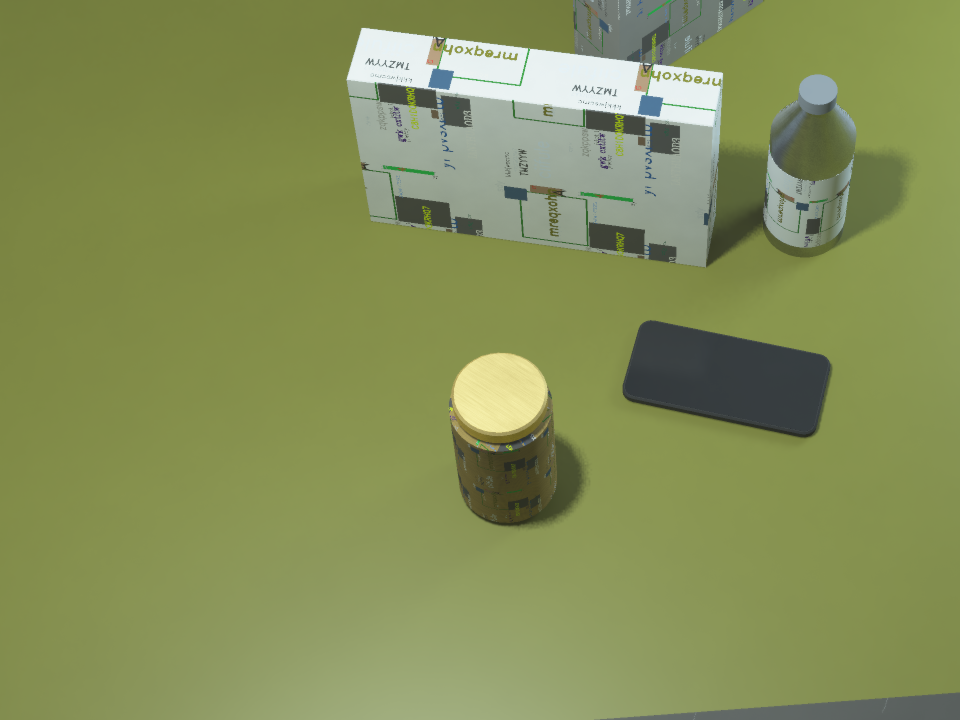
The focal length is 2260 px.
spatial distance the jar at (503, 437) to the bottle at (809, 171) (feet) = 1
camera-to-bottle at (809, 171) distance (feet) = 6
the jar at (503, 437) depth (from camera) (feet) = 6
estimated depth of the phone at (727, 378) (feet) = 6
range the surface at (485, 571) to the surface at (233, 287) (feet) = 1
